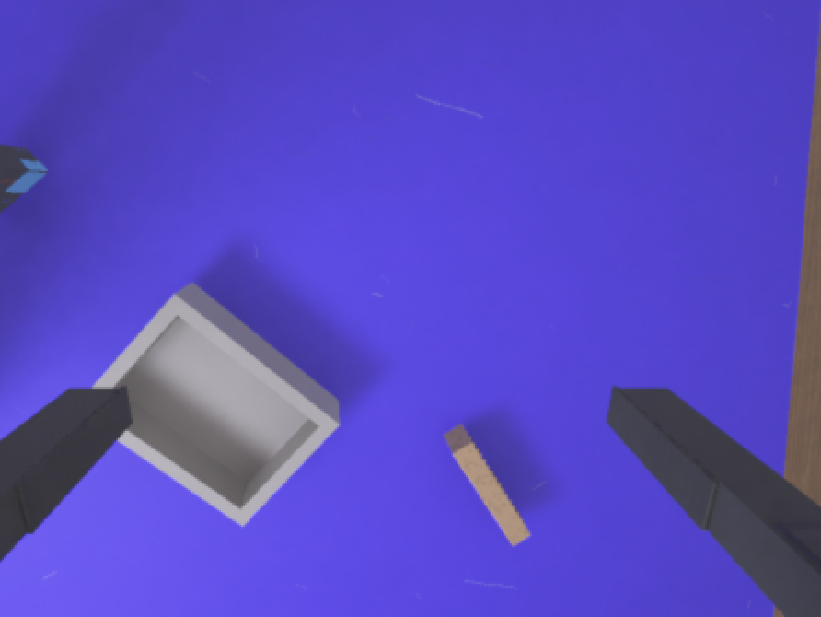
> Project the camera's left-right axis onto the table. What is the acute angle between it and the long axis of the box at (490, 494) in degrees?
about 59 deg
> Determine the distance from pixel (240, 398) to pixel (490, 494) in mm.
about 179 millimetres
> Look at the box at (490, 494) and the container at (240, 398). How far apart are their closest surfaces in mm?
about 79 millimetres
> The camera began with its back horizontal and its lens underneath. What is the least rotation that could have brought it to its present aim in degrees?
about 17 deg
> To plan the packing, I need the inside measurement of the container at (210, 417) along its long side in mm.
about 105 millimetres
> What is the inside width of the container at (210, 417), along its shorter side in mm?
about 73 millimetres
